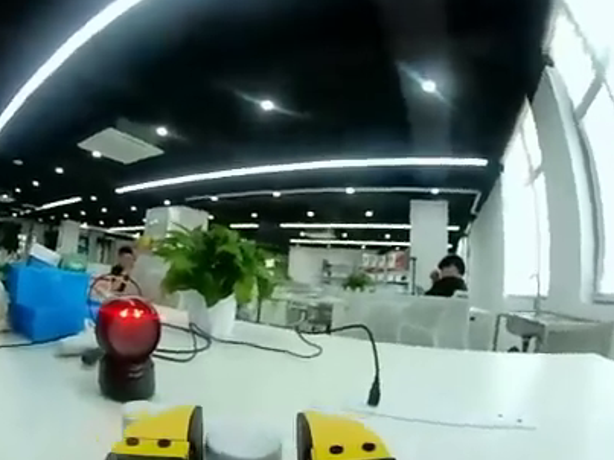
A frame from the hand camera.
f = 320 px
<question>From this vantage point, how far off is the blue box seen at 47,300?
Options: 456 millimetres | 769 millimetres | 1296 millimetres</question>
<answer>456 millimetres</answer>
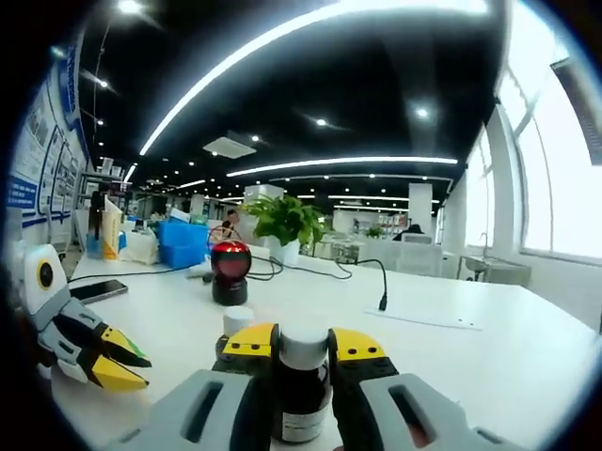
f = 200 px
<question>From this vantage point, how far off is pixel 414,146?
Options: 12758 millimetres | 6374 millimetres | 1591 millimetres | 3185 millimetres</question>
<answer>3185 millimetres</answer>
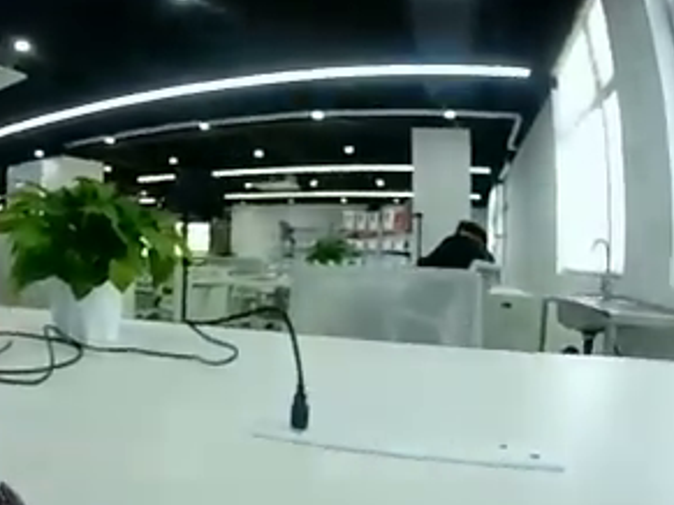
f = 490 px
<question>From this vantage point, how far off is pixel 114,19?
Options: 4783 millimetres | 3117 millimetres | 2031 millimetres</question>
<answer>3117 millimetres</answer>
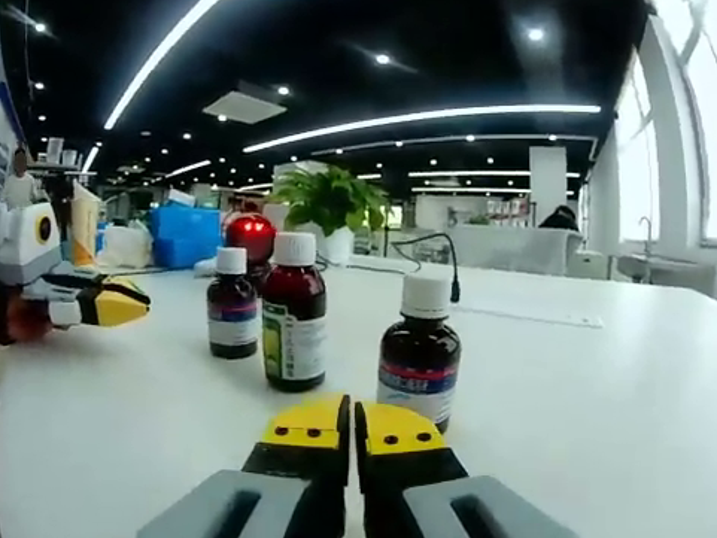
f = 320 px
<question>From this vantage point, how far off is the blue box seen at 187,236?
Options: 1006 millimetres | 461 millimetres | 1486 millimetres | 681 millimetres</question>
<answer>681 millimetres</answer>
